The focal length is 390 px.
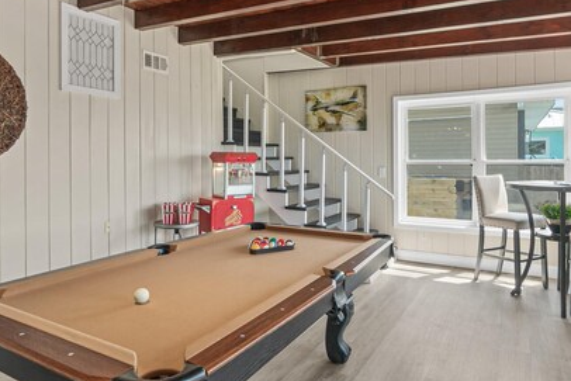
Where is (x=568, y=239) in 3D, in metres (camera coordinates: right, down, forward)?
(2.51, 0.43, 3.50)

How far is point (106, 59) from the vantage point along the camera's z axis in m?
3.49

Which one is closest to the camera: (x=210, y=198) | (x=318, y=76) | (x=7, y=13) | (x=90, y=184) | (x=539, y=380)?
(x=539, y=380)

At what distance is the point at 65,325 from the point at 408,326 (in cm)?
249

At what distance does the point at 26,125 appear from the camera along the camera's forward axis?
116 inches

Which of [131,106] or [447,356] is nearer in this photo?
[447,356]

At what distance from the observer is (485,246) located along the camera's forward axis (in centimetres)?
474

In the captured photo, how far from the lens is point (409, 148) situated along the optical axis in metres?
5.23

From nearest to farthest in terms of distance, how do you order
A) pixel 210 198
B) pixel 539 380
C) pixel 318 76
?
pixel 539 380 → pixel 210 198 → pixel 318 76

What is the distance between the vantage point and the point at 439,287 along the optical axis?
4.04 metres

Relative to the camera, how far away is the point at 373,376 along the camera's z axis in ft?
7.92

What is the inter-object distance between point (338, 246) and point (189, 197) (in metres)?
2.35

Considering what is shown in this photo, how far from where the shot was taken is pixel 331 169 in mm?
5610

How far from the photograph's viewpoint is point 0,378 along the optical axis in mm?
2411

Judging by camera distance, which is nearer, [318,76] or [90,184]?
[90,184]

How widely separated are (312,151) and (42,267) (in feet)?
11.7

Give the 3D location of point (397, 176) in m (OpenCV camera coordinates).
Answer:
(1.47, -0.20, 5.17)

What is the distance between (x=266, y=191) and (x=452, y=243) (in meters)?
2.37

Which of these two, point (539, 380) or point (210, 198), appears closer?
point (539, 380)

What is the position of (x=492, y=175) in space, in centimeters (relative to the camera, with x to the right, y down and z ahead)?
(248, -20, 468)

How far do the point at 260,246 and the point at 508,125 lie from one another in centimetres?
380

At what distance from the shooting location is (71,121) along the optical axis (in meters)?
3.25

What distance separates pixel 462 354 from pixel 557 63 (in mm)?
3478
